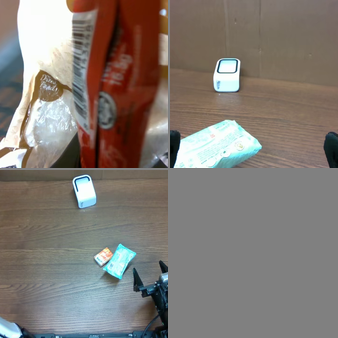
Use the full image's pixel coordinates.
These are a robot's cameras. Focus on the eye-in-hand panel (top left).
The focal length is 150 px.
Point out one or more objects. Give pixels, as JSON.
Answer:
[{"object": "red-and-clear packet", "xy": [115, 93]}, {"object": "barcode", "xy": [80, 70]}]

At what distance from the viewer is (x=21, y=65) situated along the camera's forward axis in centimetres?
19.7

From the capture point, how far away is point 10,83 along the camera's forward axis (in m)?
0.20

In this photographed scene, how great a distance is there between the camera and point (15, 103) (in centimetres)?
23.2

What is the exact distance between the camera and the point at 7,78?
0.20m

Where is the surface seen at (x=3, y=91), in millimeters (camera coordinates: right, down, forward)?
(-98, 10, 204)

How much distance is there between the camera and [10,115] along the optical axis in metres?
0.24

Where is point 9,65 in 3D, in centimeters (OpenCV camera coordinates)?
(-8.4, -2.1, 18.6)

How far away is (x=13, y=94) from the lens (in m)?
0.22

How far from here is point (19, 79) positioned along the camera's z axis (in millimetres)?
209

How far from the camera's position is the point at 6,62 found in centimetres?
18.2
